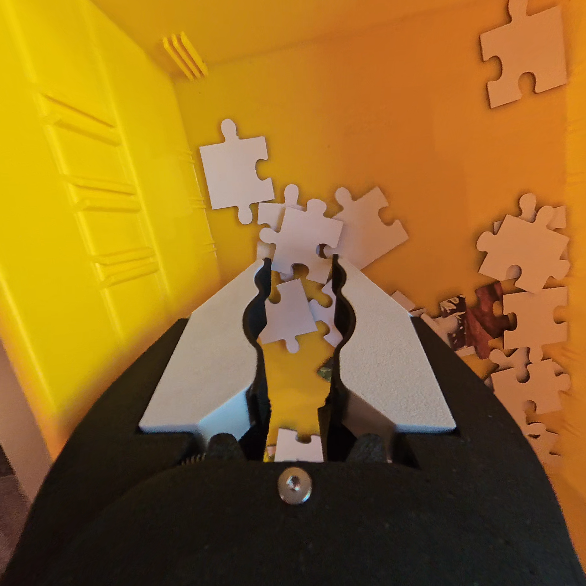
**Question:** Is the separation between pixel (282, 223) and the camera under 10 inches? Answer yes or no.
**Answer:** yes

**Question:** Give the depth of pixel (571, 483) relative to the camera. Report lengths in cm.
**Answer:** 17 centimeters

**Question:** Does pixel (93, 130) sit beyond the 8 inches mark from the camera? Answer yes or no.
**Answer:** no

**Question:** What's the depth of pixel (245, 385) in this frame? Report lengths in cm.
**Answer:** 7 centimeters

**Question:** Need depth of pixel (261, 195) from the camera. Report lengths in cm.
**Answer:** 15 centimeters

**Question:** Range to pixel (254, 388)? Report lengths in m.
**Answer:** 0.07 meters

